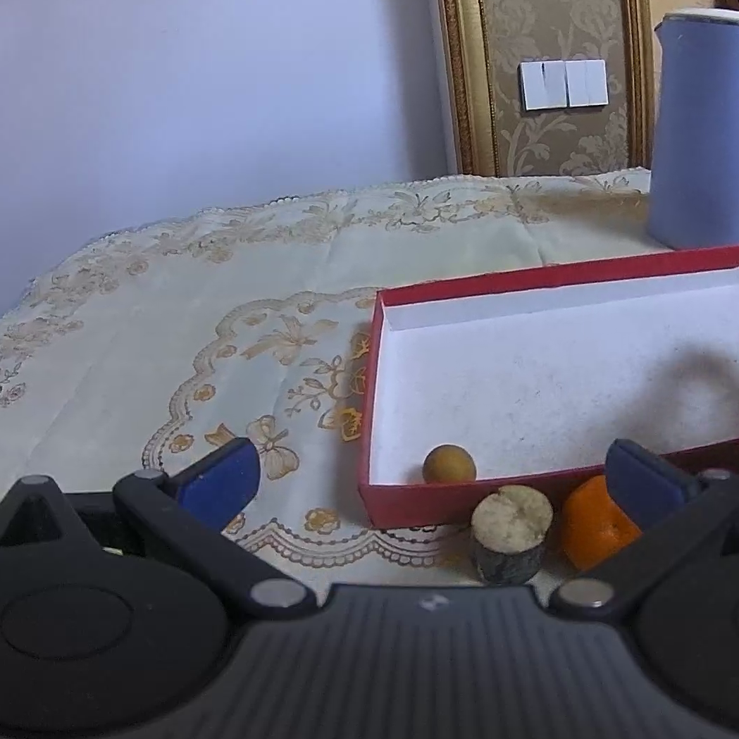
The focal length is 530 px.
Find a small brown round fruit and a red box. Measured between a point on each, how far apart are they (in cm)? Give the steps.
Small brown round fruit: at (446, 466), depth ≈ 24.4 cm
Red box: at (532, 367), depth ≈ 33.7 cm
Offset across the image ≈ 7.0 cm
Depth offset = 33.7 - 24.4 = 9.3 cm
Distance = sqrt(offset across the image^2 + depth offset^2) = sqrt(7.0^2 + 9.3^2) = 11.6 cm
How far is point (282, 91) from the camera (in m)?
0.901
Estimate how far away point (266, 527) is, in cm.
24.7
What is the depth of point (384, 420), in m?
0.309
